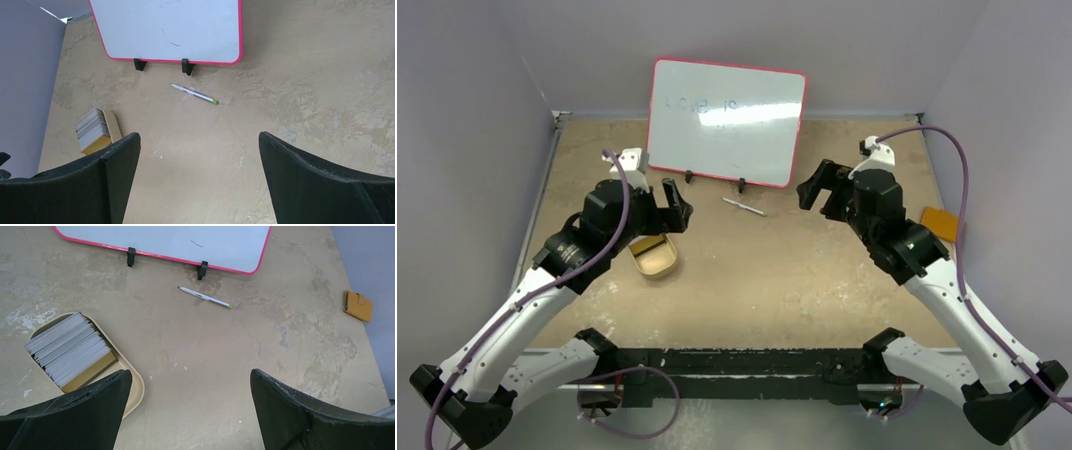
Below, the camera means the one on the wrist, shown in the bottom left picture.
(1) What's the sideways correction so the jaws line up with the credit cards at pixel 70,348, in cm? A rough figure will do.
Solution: Left by 19cm
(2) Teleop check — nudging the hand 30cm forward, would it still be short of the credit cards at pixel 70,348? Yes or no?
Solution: No
